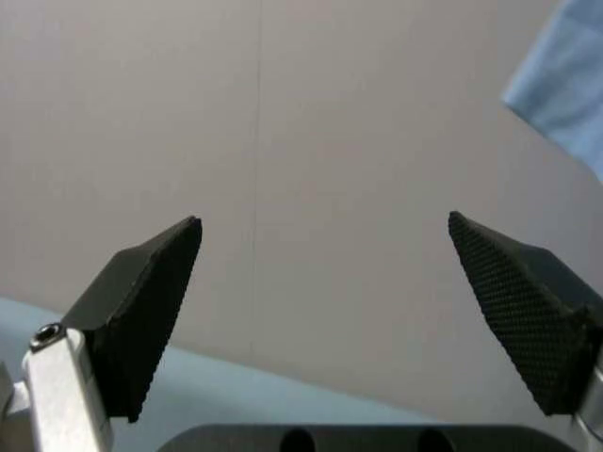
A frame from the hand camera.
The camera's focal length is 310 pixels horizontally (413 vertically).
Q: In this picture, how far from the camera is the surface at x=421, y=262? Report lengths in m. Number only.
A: 0.566
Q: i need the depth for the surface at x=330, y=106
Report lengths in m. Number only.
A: 0.615
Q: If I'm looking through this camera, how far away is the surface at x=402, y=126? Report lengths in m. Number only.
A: 0.570
